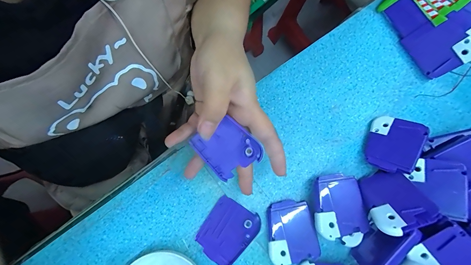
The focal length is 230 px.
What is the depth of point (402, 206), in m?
0.22
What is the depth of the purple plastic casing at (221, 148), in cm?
22.5
